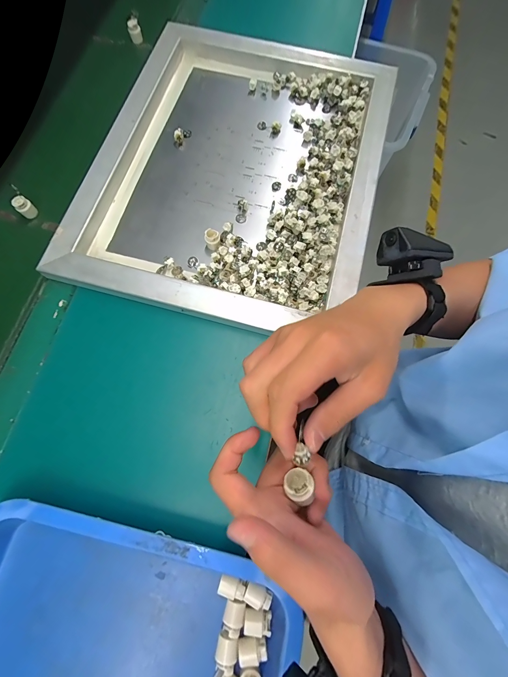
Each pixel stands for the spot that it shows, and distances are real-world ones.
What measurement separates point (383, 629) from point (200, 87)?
735 mm

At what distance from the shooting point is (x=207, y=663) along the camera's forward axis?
282mm

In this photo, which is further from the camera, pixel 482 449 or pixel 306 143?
pixel 306 143

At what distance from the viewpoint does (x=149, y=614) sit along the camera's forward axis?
28.9 cm

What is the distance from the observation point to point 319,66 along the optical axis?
49.1 cm

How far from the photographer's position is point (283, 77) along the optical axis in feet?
1.653

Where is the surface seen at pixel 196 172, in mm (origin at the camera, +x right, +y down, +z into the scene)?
(-92, -264, 450)

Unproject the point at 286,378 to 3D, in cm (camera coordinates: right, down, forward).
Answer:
(2.0, 2.4, 17.0)

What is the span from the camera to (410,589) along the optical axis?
0.226 m

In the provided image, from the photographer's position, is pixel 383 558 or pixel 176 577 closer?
pixel 383 558

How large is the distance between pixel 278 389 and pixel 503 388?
0.174 m

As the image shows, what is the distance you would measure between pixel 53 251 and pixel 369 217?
0.442 metres

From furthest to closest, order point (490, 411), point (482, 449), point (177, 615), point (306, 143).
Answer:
point (306, 143) → point (177, 615) → point (490, 411) → point (482, 449)

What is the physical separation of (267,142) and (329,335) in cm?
44.2

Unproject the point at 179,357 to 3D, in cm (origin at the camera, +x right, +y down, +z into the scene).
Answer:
(-10.1, 2.6, 38.2)

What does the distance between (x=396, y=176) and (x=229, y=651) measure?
1.696m

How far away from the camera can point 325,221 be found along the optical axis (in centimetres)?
40.1

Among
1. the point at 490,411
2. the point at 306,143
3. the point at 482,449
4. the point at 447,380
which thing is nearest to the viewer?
the point at 482,449

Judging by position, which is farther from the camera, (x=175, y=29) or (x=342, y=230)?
(x=175, y=29)

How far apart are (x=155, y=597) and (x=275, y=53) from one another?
0.809 m

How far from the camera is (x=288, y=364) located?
0.173 m

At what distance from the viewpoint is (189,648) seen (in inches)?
11.14

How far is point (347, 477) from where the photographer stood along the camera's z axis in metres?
0.348
